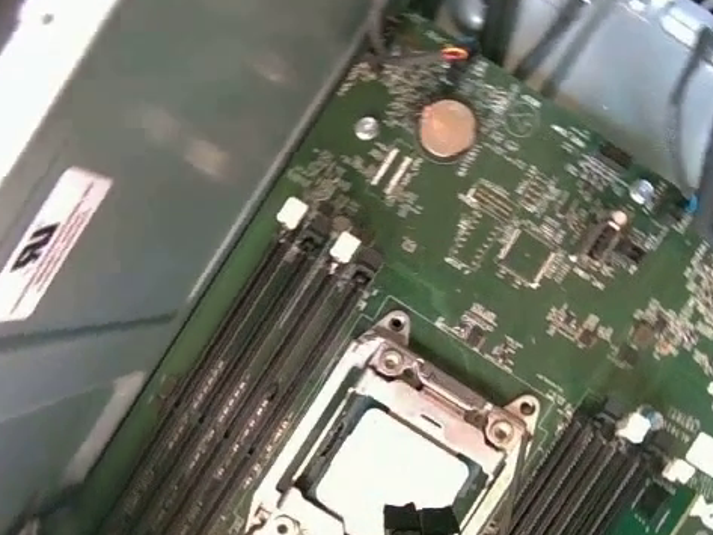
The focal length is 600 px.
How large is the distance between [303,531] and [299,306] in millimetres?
82

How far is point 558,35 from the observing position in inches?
9.17

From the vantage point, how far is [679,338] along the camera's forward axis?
213 mm

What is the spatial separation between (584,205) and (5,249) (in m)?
0.184

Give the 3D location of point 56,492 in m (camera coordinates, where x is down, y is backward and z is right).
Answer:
(0.079, -0.210, -0.106)

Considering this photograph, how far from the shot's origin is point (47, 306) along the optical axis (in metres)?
0.121

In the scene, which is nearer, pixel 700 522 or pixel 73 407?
pixel 73 407

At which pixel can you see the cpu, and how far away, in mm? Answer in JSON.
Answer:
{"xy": [379, 464], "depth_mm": 206}

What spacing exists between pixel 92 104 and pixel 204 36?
29 millimetres

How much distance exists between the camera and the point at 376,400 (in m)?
0.210

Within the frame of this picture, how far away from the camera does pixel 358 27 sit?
208mm

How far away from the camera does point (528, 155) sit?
0.217 meters

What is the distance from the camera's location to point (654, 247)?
0.215 meters

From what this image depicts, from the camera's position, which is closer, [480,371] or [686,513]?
[686,513]

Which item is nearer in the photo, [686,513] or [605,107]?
[686,513]

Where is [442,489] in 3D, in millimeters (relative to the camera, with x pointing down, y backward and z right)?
(78, -205, 30)

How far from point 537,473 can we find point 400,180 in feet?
0.388

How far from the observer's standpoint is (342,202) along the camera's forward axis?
0.714 feet
